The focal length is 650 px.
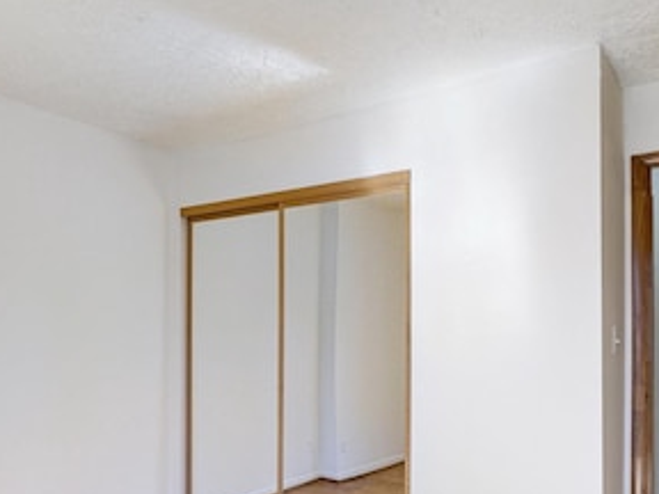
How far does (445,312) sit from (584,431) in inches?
30.0

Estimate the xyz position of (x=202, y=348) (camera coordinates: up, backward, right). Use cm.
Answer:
(-64, -397, -80)

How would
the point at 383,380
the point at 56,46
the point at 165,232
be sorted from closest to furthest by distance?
the point at 56,46 → the point at 383,380 → the point at 165,232

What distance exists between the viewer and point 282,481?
11.9ft

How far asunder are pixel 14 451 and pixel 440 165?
2496mm

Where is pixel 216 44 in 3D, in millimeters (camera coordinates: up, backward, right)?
(818, -2782, -486)

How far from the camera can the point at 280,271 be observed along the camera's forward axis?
3790 millimetres

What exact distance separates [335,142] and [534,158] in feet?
3.27

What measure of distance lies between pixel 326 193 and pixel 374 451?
4.59 feet

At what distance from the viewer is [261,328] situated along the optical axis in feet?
12.5

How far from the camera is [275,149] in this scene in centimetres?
384

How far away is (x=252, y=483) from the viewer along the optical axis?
3.71 metres

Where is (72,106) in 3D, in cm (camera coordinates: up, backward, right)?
(73, -331, -134)

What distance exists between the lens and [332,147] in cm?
365

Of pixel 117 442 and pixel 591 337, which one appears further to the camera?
pixel 117 442

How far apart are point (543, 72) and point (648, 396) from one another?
1638 millimetres

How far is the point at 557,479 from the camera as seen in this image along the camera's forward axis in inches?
114

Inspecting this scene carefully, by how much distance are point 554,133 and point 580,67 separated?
0.88 ft

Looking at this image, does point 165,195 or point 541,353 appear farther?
point 165,195

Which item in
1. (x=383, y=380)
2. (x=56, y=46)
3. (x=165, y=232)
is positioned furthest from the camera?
(x=165, y=232)

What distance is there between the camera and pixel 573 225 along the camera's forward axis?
9.88 ft

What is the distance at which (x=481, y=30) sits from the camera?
286cm

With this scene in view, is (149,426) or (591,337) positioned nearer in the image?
(591,337)
